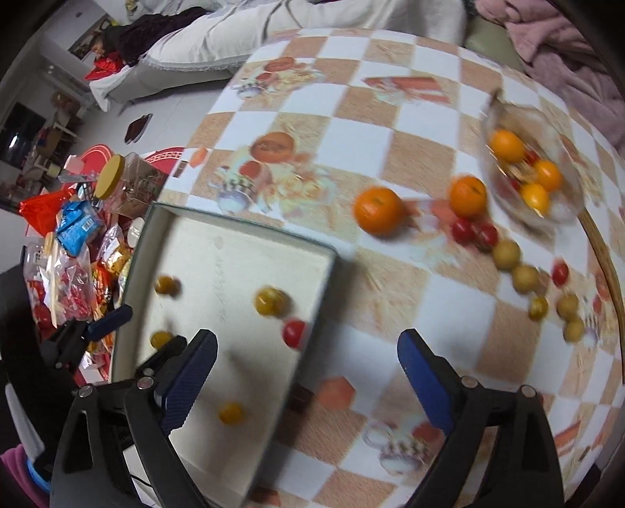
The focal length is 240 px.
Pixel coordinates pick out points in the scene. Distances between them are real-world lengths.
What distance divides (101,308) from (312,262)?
1.641ft

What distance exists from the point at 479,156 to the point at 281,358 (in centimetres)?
26.7

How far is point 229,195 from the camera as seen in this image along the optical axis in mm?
235

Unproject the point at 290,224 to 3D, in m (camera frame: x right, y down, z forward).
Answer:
(-0.014, -0.037, 0.211)

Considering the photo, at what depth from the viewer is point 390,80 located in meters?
0.211

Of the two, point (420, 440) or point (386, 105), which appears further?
point (386, 105)

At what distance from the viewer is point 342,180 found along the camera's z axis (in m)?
0.205

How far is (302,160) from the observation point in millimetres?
219

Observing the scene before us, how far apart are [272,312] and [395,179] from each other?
15.4 centimetres

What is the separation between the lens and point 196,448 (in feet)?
0.629

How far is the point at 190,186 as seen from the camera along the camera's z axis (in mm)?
253

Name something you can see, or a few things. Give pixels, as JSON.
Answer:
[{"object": "tipped glass bowl", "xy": [563, 206]}]

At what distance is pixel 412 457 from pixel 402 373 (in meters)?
0.086

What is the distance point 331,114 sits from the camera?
0.221 metres

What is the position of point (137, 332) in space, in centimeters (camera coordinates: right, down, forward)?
(-20.8, 8.1, 23.4)

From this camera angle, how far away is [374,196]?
16.4 cm

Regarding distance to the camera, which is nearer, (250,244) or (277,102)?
(250,244)

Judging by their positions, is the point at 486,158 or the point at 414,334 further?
the point at 486,158
